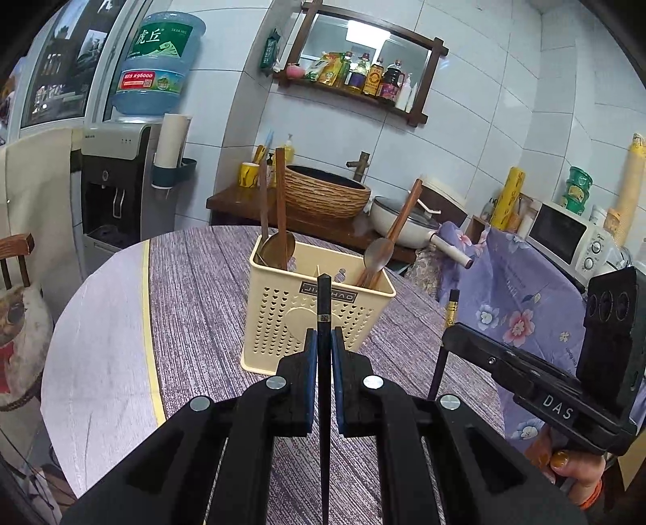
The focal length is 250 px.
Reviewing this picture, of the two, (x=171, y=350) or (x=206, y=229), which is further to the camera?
(x=206, y=229)

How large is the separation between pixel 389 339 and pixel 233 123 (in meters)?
0.875

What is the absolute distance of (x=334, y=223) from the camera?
0.886 m

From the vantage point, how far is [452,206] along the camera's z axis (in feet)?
3.230

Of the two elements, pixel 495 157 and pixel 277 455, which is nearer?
pixel 277 455

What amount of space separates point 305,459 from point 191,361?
6.90 inches

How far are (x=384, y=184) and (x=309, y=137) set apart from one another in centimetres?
44.9

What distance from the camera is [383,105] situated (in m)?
0.929

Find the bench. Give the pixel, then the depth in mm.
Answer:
(194, 307), 335 mm

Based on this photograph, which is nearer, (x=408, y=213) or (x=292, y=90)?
(x=408, y=213)

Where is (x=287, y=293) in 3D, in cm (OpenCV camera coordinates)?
(-3.3, 2.0, 22.2)

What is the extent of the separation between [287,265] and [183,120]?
61.0cm

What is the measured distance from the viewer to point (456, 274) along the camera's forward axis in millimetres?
813

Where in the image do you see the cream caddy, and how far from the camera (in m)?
[297, 323], 0.241 m

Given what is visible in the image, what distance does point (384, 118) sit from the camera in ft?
3.369

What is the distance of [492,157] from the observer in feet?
3.520

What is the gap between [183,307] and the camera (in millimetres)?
326

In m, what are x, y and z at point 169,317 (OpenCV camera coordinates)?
(-0.222, 0.066, 0.302)

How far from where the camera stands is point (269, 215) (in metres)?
0.802
